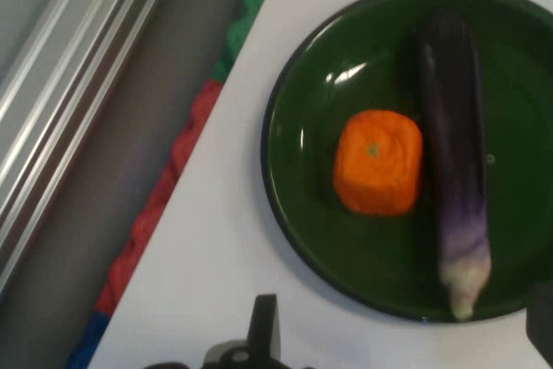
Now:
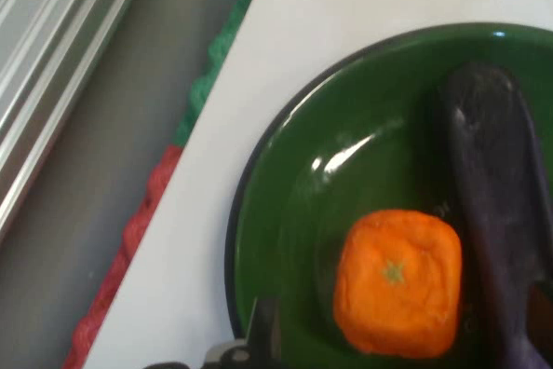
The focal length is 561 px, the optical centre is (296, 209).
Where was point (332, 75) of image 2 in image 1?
[340, 17]
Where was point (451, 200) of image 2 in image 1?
[419, 109]
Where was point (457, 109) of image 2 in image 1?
[427, 43]
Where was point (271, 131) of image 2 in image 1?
[296, 55]
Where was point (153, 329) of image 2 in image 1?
[209, 194]
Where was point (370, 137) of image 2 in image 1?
[366, 63]
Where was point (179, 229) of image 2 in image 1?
[227, 128]
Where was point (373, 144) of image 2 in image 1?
[368, 69]
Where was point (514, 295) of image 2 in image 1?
[452, 168]
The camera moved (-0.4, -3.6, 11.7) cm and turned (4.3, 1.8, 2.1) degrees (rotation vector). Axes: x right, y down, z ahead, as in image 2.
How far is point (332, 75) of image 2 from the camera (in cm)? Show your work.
In image 1: (340, 17)
Lens distortion: small
Without the rotation = (340, 17) rotated by (-4.3, -1.8, -2.1) degrees = (315, 62)
Shift in x = 315 - 332 = -17 px
Pixels from centre = 315 - 296 = 19 px
Depth = (focal length * move right - pixels from centre * move ahead) / shift = (561 * (-0.4) - 19 * 11.7) / (-17) = (-224.4 - 222.3) / (-17) = -446.7 / (-17) = 26.3 cm
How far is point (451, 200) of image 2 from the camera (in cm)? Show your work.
In image 1: (419, 109)
Lens distortion: small
Without the rotation = (419, 109) rotated by (-4.3, -1.8, -2.1) degrees = (397, 148)
Shift in x = 397 - 451 = -54 px
Pixels from centre = 397 - 296 = 101 px
Depth = (focal length * move right - pixels from centre * move ahead) / shift = (561 * (-0.4) - 101 * 11.7) / (-54) = (-224.4 - 1181.7) / (-54) = -1406.1 / (-54) = 26.0 cm
